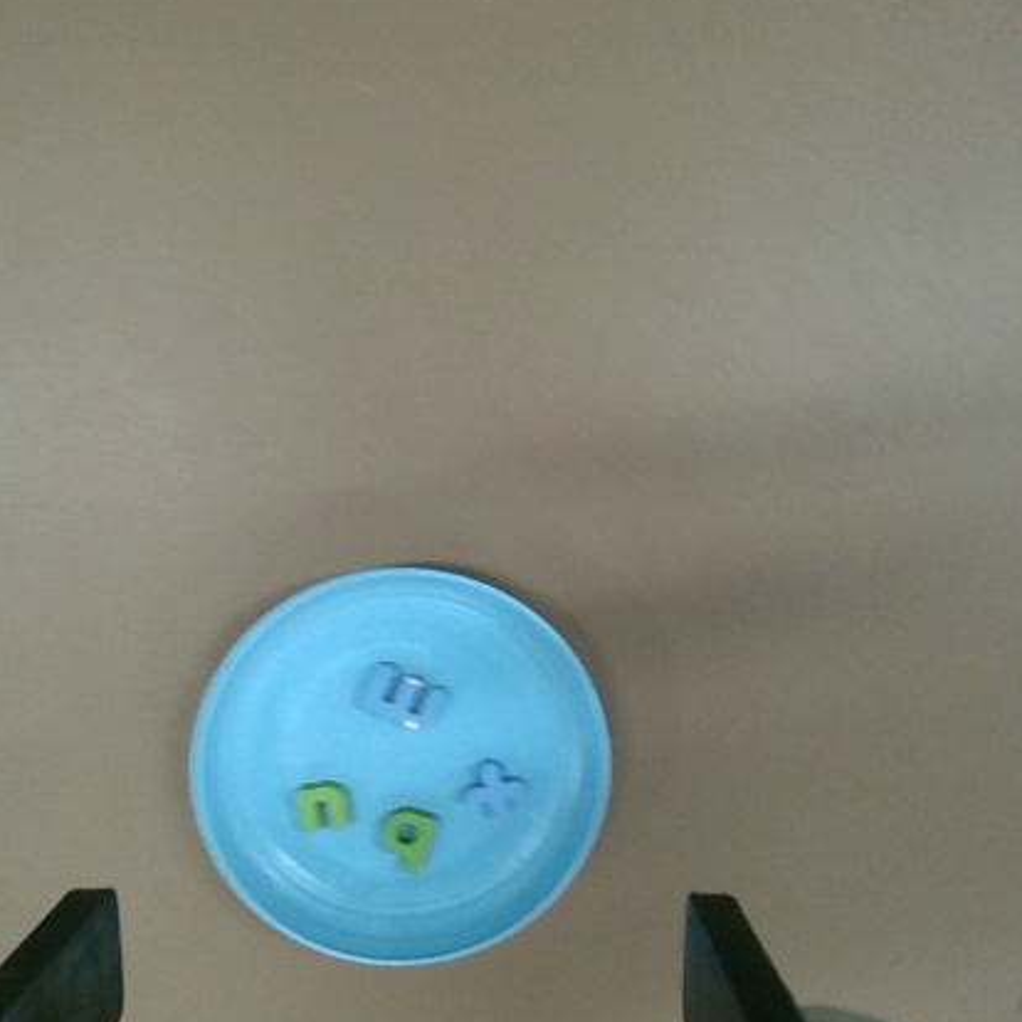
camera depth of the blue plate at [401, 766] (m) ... 0.48
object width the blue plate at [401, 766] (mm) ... 200
